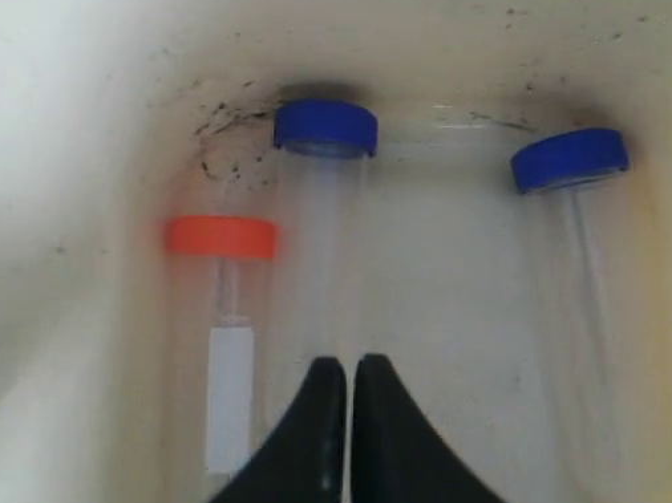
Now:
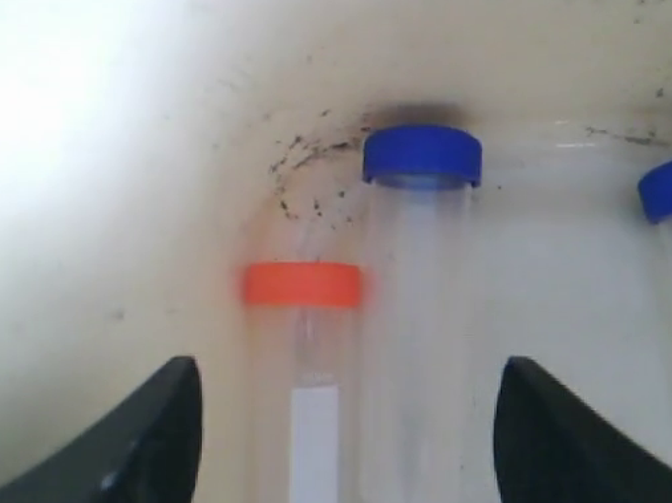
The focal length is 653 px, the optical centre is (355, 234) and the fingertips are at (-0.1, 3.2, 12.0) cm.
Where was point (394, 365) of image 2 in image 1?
[302, 310]
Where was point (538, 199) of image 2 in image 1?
[425, 171]
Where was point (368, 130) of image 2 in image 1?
[282, 102]
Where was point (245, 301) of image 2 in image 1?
[168, 250]
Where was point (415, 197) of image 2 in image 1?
[319, 164]
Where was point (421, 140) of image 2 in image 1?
[326, 113]
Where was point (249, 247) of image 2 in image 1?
[172, 202]
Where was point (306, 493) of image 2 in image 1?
[220, 419]
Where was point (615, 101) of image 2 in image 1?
[492, 91]
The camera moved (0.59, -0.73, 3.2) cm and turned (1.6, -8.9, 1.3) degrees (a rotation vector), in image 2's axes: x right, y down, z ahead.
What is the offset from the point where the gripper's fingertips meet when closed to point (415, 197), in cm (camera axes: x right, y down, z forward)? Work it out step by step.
Match in image 1: (319, 164)
Lens distortion: small
Corrected for the turn = (319, 164) rotated by (-1.6, 8.9, -1.3) degrees = (419, 182)
Parallax in y = 182 - 197 = -15 px
Pixels from centre = 182 - 234 = -52 px
Depth = (focal length × move down - pixels from centre × move ahead) / parallax = (653 × (-0.73) - (-52) × 3.2) / (-15) = (-476.69 - (-166.4)) / (-15) = -310.29 / (-15) = 20.7 cm
Right of the camera = (x - centre x) × depth / focal length = (415 - 355) × 20.7 / 653 = 1.9 cm
Down from the camera = (y - centre y) × depth / focal length = (197 - 234) × 20.7 / 653 = -1.2 cm
Offset = (right, down, depth) - fingertips = (1.9, -1.2, 20.7) - (-0.1, 3.2, 12.0) = (2.0, -4.4, 8.7) cm
Between the fingers? no
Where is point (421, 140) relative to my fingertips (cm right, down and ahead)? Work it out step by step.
Match in image 1: (326, 113)
Lens distortion: small
Corrected for the turn = (326, 113) rotated by (-1.6, 8.9, -1.3) degrees = (425, 131)
Parallax in y = 131 - 140 = -9 px, too small to triangulate
Depth ≈ 18.6 cm
Right of the camera = (x - centre x) × depth / focal length = (421 - 355) × 18.6 / 653 = 1.9 cm
Down from the camera = (y - centre y) × depth / focal length = (140 - 234) × 18.6 / 653 = -2.7 cm
Offset = (right, down, depth) - fingertips = (1.9, -2.7, 18.6) - (-0.1, 3.2, 12.0) = (2.0, -5.9, 6.6) cm
Between the fingers? no
